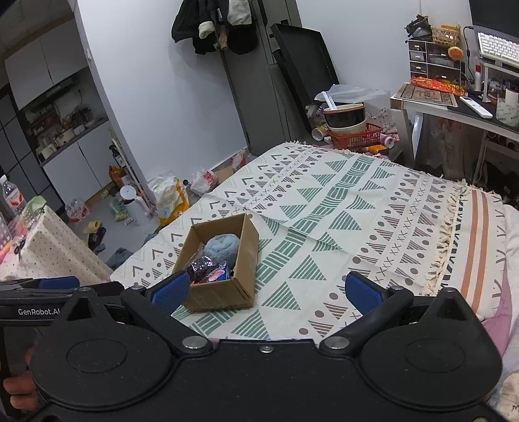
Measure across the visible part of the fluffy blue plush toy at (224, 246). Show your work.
Physical size ≈ 7.4 cm
Endpoints: (216, 262), (231, 233)
Apparent size = sqrt((231 - 216)^2 + (262 - 233)^2) = 33 px
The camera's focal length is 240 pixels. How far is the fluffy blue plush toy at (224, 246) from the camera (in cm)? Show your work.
Depth = focal length * physical size / apparent size = 240 * 7.4 / 33 = 53.8 cm
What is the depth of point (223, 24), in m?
1.118
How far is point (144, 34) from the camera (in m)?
1.063
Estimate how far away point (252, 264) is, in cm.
49.1
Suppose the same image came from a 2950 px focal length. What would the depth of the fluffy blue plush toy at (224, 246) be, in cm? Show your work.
Depth = focal length * physical size / apparent size = 2950 * 7.4 / 33 = 661.5 cm
